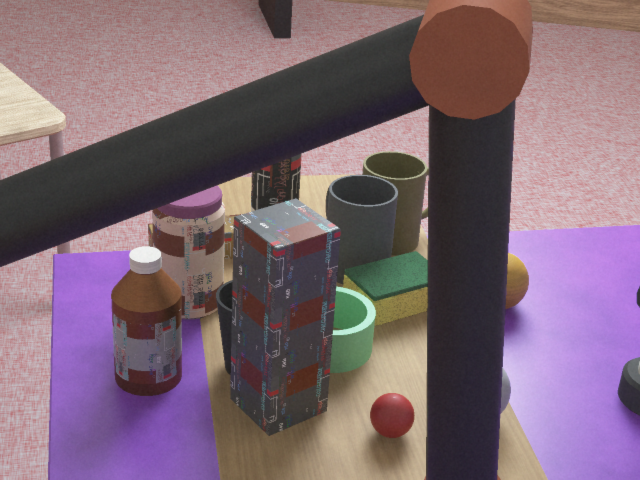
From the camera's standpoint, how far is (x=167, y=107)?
345.6 cm

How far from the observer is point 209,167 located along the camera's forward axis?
59.6 centimetres

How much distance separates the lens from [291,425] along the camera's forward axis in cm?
105.5

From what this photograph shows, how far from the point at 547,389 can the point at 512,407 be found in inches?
2.08

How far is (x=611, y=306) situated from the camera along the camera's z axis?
4.194 ft

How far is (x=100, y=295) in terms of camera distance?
4.059 feet

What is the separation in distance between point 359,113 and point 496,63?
3.04 inches

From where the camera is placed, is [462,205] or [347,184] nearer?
[462,205]

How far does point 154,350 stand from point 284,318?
154 millimetres

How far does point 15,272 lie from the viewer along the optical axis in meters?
2.565

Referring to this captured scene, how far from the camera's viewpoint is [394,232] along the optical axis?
4.378 ft

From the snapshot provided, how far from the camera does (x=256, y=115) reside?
0.586 meters

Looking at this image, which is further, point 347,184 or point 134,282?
point 347,184

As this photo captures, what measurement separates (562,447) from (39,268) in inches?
70.17

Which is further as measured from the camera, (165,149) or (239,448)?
(239,448)

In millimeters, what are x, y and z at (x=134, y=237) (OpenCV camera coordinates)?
(-465, -6, 2738)

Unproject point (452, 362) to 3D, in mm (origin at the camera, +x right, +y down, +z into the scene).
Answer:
(81, 75, 666)
